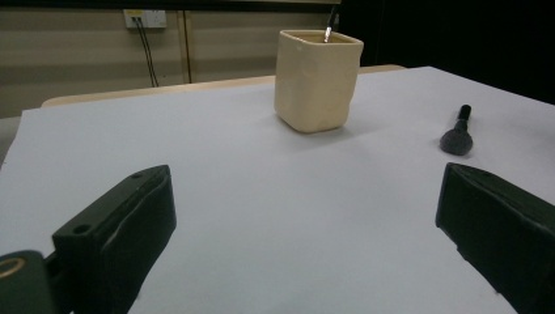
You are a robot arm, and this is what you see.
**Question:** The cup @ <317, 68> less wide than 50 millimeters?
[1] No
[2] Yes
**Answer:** [1] No

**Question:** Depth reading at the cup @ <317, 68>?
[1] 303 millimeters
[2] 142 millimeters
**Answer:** [1] 303 millimeters

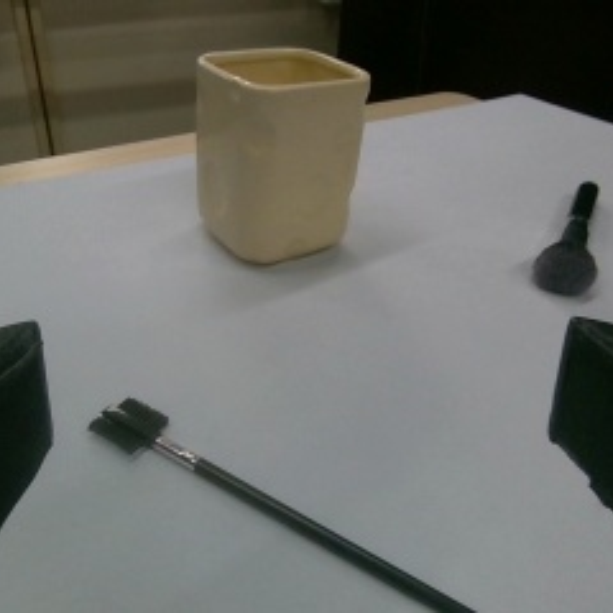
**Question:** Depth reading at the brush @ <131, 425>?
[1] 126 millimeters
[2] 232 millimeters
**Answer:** [2] 232 millimeters

